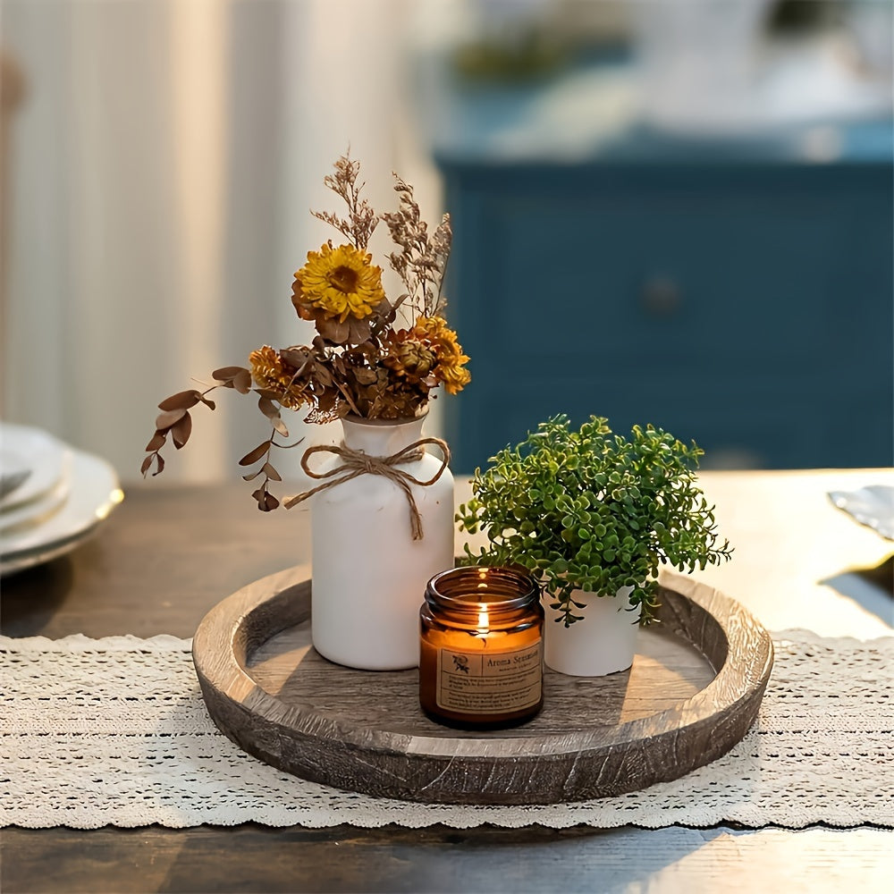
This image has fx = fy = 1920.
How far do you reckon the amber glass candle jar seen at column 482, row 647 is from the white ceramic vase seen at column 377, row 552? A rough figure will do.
Just about 10 centimeters.
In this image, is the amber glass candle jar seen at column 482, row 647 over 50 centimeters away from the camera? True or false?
true
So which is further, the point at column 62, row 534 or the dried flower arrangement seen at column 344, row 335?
The point at column 62, row 534 lies farther out.
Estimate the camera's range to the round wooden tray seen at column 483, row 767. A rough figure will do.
Roughly 97 centimeters.
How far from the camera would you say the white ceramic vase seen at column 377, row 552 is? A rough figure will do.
I'd say 108 centimeters.
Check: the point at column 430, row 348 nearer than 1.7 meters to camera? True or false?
true
